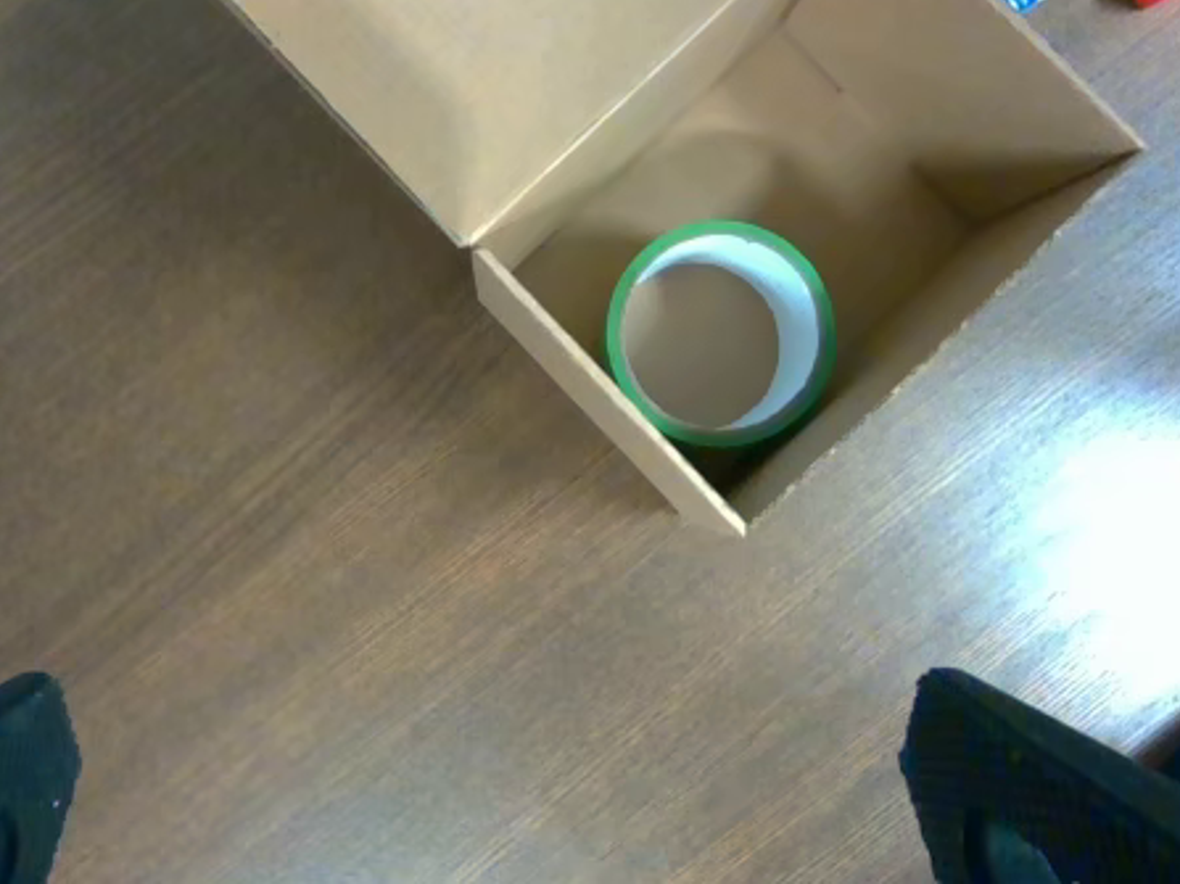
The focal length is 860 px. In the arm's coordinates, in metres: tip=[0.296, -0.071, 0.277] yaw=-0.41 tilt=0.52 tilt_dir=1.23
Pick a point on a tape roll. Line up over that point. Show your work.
Tape roll: pixel (719, 325)
Spot straight below the gripper: (522, 527)
Error right in the picture ≈ 0.089 m
Error up in the picture ≈ 0.092 m
Picture right, in the arm's axes = (cos(yaw), sin(yaw)) = (cos(-0.41), sin(-0.41)) = (0.917, -0.399)
Picture up, in the arm's axes = (-sin(yaw), cos(yaw)) = (0.399, 0.917)
Move = error right × picture right + error up × picture up = 0.089 × (0.917, -0.399) + 0.092 × (0.399, 0.917) = (0.118, 0.049) m
New position = tip + move = (0.296, -0.071) + (0.118, 0.049) = (0.414, -0.022) m
Length of the move = √(0.118² + 0.049²) = 0.128 m
Lined up before moving (within 0.02 m)? 0.128 ≥ 0.02, so no
